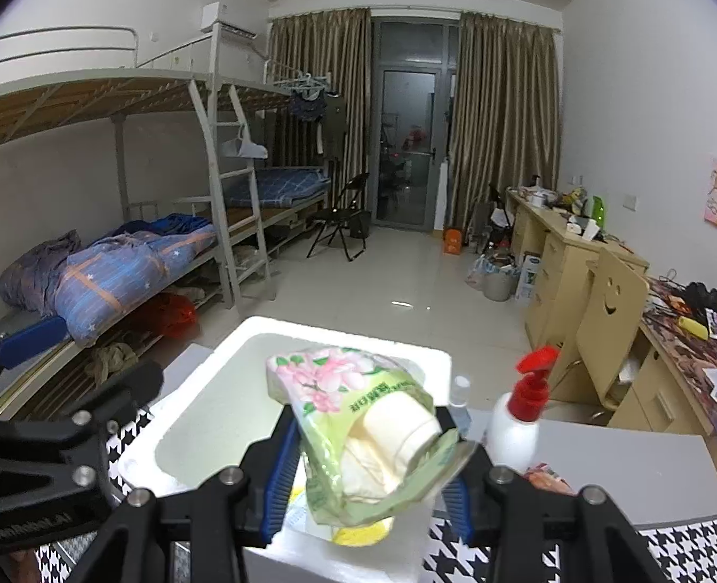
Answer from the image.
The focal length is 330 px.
the floral tissue pack at (365, 435) range from camera:
0.10 metres.
the white foam box at (194, 393) distance from viewpoint:
0.19 metres.
the point at (111, 386) camera depth:
0.09 metres.
camera range to the point at (308, 229):
3.58 metres.
camera range to the point at (315, 222):
3.59 metres.
